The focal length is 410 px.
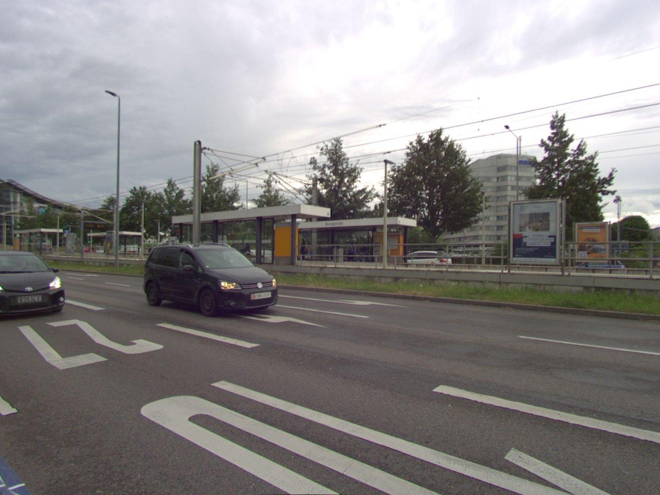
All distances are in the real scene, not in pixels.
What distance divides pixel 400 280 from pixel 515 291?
4304mm

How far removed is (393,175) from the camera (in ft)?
130

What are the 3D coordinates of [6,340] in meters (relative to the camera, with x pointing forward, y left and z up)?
(6.81, 5.56, -1.55)

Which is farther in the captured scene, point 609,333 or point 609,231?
point 609,231

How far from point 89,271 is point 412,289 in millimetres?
24066

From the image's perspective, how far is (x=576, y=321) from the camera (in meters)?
8.51

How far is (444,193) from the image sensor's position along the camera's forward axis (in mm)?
38895

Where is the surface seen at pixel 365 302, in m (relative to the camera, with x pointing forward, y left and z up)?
(11.45, -0.97, -1.47)

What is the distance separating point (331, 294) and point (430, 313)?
453 cm

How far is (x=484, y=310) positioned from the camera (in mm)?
9893

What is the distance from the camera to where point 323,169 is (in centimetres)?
4710

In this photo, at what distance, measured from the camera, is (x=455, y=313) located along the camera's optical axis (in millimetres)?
9397

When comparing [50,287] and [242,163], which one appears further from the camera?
[242,163]

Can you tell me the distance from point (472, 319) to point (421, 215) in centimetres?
3517

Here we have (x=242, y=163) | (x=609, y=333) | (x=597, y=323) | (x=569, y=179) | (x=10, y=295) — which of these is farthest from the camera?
(x=569, y=179)

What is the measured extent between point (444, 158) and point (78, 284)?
1228 inches

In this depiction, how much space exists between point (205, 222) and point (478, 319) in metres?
17.9

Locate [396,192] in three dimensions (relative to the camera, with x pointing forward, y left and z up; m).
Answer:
(40.13, -6.34, 5.18)

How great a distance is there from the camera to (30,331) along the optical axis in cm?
754

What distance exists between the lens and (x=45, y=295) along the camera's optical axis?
948 centimetres

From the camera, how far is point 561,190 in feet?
108

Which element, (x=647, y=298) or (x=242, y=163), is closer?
(x=647, y=298)

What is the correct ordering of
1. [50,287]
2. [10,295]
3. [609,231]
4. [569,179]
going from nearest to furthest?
[10,295] → [50,287] → [609,231] → [569,179]
